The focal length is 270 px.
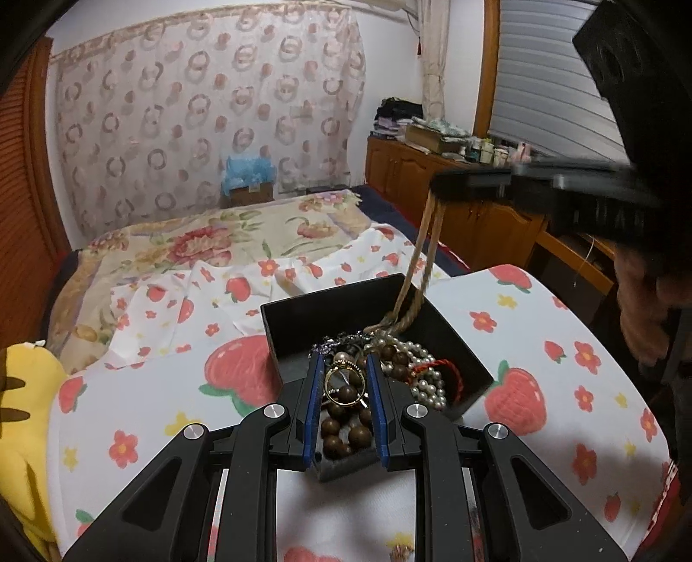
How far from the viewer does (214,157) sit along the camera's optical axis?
151.4cm

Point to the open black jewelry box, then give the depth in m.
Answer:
(302,315), 0.213 m

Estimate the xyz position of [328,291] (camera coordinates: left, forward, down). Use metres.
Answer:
(0.013, 0.213, -0.002)

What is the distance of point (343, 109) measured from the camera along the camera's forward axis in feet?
5.45

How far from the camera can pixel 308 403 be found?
0.281 ft

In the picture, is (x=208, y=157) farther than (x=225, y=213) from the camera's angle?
Yes

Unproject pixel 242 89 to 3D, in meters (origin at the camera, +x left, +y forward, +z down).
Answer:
(0.690, 1.294, -1.371)

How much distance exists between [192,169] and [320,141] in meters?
0.96

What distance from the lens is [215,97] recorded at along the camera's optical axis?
4.062 feet

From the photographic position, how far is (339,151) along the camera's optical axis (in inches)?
73.54

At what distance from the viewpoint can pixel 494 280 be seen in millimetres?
342

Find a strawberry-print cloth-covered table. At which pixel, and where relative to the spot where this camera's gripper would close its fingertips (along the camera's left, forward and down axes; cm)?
(143, 389), offset (18.5, 4.9, 5.3)

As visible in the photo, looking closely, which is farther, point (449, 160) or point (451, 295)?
point (449, 160)

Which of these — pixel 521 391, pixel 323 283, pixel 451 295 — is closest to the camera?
pixel 521 391

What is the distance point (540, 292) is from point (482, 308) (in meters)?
0.14

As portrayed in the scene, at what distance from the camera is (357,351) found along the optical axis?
21.0 centimetres

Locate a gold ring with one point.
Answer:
(343, 385)

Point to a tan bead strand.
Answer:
(421, 263)

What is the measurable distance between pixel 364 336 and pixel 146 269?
0.92 meters

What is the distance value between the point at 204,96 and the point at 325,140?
0.97 m

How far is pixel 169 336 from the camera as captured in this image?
1.636ft
